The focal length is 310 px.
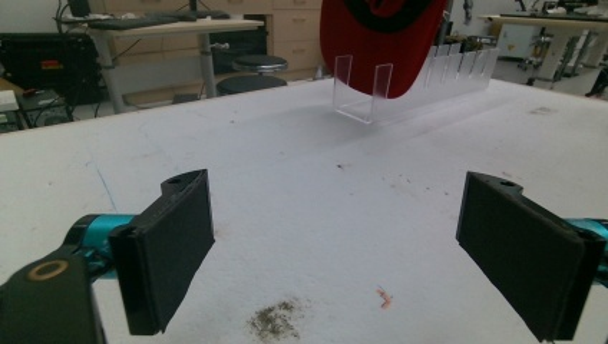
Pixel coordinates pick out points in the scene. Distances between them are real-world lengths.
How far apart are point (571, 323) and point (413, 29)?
32.1cm

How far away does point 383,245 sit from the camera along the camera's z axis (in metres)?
0.19

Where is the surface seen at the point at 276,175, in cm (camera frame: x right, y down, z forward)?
(-2.4, 0.3, 26.3)

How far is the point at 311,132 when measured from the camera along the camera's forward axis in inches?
13.67

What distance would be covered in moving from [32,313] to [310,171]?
0.23 meters

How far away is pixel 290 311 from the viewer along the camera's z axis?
5.96 inches

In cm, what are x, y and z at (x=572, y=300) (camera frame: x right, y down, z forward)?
(5.4, 2.6, 6.2)

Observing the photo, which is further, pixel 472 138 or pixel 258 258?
pixel 472 138

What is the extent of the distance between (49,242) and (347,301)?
0.18 meters

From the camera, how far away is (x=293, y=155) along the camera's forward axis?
11.71 inches

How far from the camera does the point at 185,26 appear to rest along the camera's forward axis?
1.43 metres

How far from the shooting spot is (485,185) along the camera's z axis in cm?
9.0

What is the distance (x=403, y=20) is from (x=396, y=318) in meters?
0.29

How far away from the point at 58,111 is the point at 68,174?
1.44 m

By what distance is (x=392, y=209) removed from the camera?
0.743 feet

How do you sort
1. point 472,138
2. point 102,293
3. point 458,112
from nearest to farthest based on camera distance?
point 102,293
point 472,138
point 458,112

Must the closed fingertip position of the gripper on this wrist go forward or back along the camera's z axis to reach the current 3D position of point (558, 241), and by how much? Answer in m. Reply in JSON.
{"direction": "back", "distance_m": 0.050}

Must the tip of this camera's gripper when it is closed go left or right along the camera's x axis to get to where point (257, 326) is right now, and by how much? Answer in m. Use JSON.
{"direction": "left", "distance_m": 0.031}

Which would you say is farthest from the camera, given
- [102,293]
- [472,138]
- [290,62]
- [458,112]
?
[290,62]

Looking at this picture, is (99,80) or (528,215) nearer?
(528,215)

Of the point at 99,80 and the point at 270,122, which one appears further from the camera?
the point at 99,80

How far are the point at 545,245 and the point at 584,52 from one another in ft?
9.96

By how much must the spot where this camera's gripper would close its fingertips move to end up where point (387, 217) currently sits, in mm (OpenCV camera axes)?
(49, 24, 105)

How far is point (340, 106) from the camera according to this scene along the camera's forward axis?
0.41 metres

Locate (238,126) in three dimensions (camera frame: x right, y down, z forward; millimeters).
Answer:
(-75, -52, 355)

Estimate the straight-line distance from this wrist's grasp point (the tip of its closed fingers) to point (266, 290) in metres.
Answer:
0.08

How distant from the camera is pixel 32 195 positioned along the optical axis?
22.9 cm
